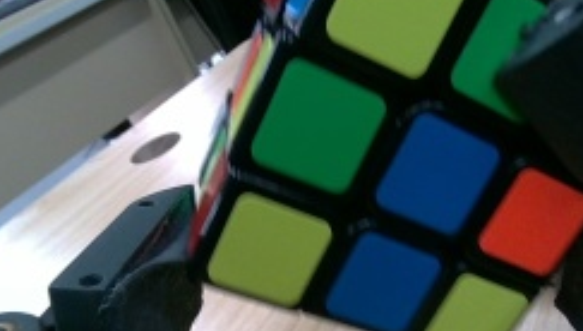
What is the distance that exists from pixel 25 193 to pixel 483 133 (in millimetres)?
1702

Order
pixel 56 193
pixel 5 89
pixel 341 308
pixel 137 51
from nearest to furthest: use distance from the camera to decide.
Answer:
1. pixel 341 308
2. pixel 56 193
3. pixel 5 89
4. pixel 137 51

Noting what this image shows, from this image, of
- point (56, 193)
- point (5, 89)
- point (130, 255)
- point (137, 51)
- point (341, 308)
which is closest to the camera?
point (130, 255)

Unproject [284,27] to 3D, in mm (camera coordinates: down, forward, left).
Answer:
(-22, 87, 1)

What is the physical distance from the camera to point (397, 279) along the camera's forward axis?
9.7 centimetres

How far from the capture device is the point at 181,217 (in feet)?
0.310

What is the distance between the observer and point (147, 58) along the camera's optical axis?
72.58 inches

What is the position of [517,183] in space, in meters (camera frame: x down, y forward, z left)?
(0.003, 0.092, -0.041)

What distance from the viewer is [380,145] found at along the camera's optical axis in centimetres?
9.0

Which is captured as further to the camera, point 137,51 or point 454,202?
point 137,51

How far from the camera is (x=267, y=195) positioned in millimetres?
91

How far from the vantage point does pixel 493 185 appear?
0.092 meters

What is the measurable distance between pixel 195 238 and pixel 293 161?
21mm

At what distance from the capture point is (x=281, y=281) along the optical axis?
0.315ft

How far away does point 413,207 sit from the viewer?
9.3 cm

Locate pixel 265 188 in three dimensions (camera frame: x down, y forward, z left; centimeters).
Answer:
(0.4, 9.1, 0.4)

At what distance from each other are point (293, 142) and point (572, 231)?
0.049 metres

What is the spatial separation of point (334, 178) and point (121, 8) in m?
1.821

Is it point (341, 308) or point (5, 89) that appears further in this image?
point (5, 89)

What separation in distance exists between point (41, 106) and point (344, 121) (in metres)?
1.672

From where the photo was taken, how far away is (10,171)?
1.514m

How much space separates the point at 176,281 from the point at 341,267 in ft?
0.099
